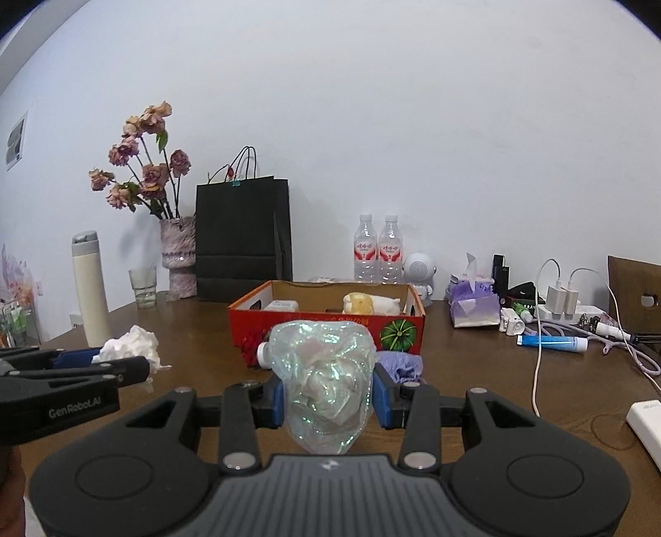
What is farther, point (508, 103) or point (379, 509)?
point (508, 103)

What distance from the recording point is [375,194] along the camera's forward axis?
30.63 inches

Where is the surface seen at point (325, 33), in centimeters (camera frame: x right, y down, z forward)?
(-1.8, -79.1, 66.4)

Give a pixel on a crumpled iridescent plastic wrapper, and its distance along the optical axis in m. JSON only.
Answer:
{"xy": [324, 384], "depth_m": 0.120}

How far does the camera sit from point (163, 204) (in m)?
0.765

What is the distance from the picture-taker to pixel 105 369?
0.464 feet

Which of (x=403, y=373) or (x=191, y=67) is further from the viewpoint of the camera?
(x=191, y=67)

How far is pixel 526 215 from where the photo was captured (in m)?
0.707

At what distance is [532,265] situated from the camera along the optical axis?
29.00 inches

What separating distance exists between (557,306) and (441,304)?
1.001 ft

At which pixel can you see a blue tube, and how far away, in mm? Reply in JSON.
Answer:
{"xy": [551, 342], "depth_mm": 464}

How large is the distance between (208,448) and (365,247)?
607mm

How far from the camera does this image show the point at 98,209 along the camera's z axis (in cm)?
96.8

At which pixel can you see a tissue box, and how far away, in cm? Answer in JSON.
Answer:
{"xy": [472, 303], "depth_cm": 56.7}

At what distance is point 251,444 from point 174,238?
866 millimetres

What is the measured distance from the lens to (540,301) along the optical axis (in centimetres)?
66.1

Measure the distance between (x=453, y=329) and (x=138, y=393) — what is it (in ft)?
1.904

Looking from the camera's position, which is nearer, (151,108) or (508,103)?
(151,108)

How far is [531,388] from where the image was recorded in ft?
1.183

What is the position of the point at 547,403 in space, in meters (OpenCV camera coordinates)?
(0.287, 0.141, 0.317)
